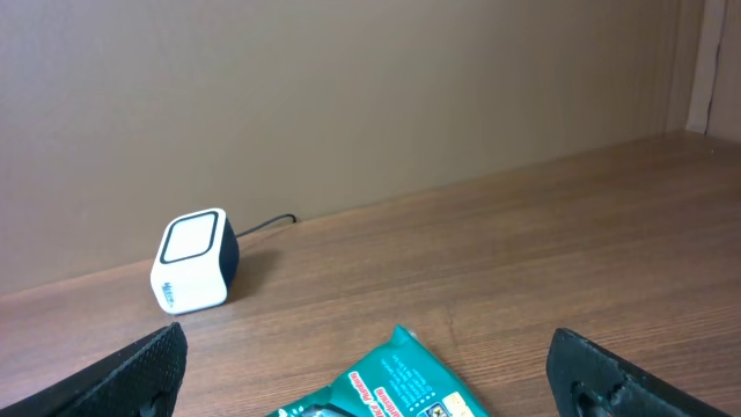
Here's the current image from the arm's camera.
Which of the pouch at (400,388) or the scanner at (193,276) would come nearer the other if slid rightward in the camera's view? the scanner
If a spotlight sweeping sideways lit the scanner at (193,276) first and then the pouch at (400,388), which way was it moving, right or left? right
